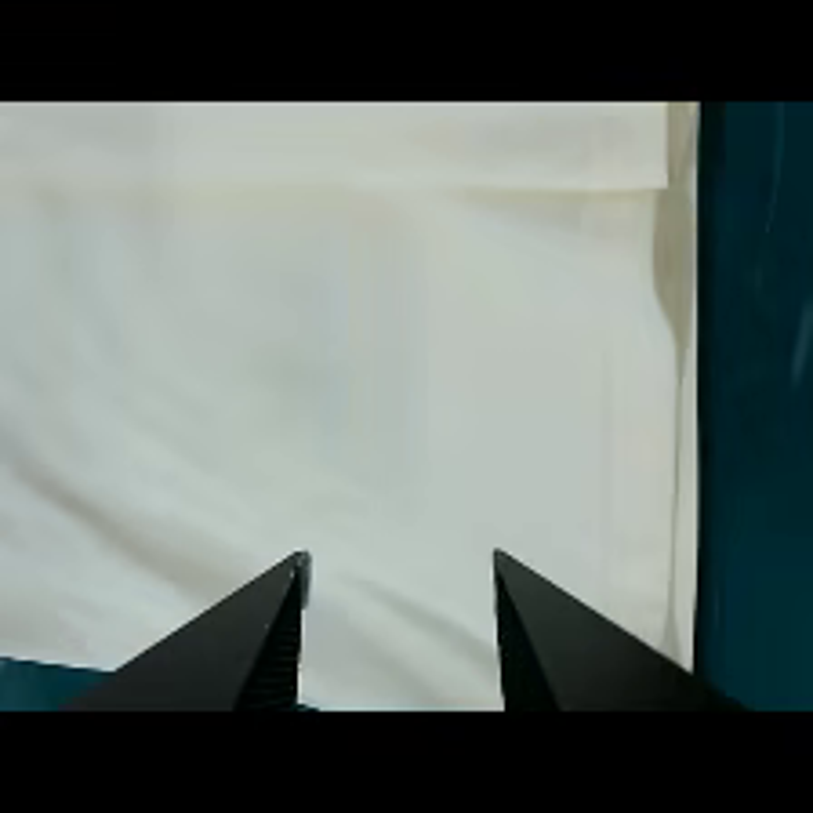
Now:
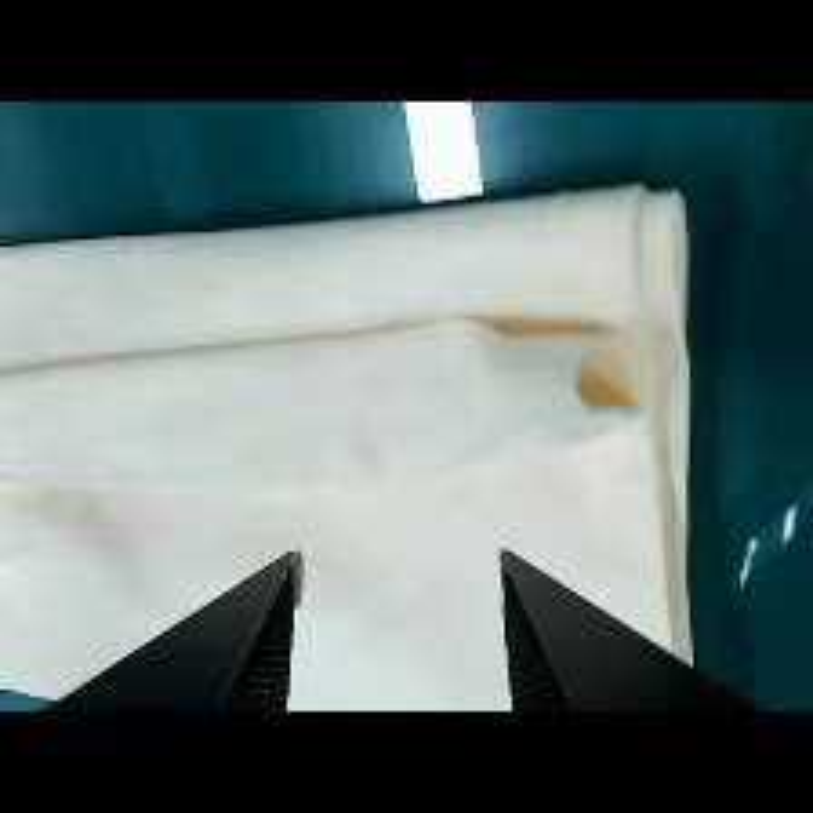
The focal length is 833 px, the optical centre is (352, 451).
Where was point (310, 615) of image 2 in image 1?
[265, 452]
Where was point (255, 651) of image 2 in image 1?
on the gripper
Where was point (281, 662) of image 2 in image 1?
on the gripper
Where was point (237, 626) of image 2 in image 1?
on the gripper
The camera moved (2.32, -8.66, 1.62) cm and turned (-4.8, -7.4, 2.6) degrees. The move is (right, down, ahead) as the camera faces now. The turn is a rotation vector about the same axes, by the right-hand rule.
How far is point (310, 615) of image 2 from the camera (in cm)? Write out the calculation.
In image 1: (265, 452)
Lens distortion: small
With the camera's turn undone = (265, 452) rotated by (4.8, 7.4, -2.6) degrees = (371, 384)
Shift in y = 384 − 615 = -231 px
Pixels from centre = 384 − 451 = -67 px
Depth = (focal length × move down − pixels from centre × move ahead) ÷ shift = (833 × (-8.66) − (-67) × 1.62) ÷ (-231) = (-7213.78 − (-108.54)) ÷ (-231) = -7105.24 ÷ (-231) = 30.8 cm
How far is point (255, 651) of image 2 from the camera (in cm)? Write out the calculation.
In image 1: it moves with the camera, so can't triangulate
Depth ≈ 12.9 cm
